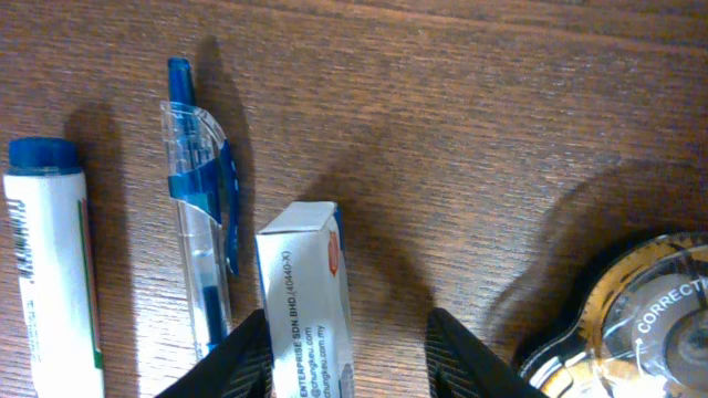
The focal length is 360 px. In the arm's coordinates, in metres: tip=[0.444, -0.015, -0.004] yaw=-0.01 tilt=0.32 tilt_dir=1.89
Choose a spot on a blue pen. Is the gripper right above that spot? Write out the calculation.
Blue pen: at (200, 161)
Spot straight below the gripper: (350, 327)
Offset right in the picture ≈ -0.036 m
Offset up in the picture ≈ 0.044 m
Picture right, in the arm's axes = (cos(yaw), sin(yaw)) = (cos(-0.01), sin(-0.01)) = (1.000, -0.010)
Picture up, in the arm's axes = (-sin(yaw), cos(yaw)) = (0.010, 1.000)
Move = offset right × picture right + offset up × picture up = -0.036 × (1.000, -0.010) + 0.044 × (0.010, 1.000) = (-0.036, 0.044) m
Target = tip + move = (0.444, -0.015) + (-0.036, 0.044) = (0.408, 0.029) m
Distance to move = √((-0.036)² + 0.044²) = 0.057 m
Lined up (within 0.02 m)? 0.057 ≥ 0.02, so no
